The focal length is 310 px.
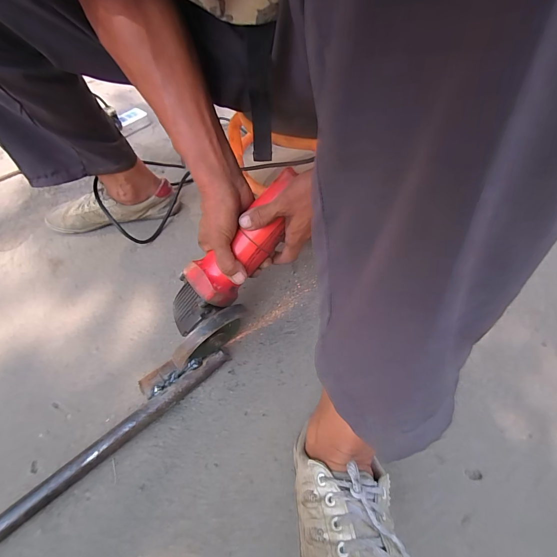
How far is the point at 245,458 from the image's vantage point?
38.6cm

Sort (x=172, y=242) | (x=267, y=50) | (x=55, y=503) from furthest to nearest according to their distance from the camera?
(x=172, y=242) → (x=55, y=503) → (x=267, y=50)

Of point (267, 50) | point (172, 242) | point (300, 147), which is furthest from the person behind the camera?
point (172, 242)

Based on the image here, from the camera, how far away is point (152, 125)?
35.91 inches

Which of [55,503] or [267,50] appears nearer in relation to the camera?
[267,50]

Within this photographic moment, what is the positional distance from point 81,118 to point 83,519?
1.691 feet

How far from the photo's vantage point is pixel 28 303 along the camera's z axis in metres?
0.546

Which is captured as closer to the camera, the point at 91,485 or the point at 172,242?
the point at 91,485

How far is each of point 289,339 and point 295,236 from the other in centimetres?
18.0

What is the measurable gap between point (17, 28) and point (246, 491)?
1.850ft

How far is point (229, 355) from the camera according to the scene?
1.529 feet

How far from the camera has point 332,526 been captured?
0.785ft

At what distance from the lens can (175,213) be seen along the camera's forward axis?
676 mm

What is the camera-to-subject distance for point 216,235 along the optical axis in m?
0.372

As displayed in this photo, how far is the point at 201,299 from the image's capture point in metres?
0.402

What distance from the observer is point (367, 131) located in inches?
4.97

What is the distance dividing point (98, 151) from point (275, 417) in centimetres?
48.7

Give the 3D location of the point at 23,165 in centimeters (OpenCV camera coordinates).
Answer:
(-38.8, -17.2, 47.0)

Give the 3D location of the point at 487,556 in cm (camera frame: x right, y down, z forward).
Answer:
(21.7, 28.9, 32.1)

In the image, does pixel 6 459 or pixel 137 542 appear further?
pixel 6 459

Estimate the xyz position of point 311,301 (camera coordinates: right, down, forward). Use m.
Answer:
(0.056, 0.039, 0.518)

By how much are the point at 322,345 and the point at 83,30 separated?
0.417m

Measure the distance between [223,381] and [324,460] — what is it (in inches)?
8.30
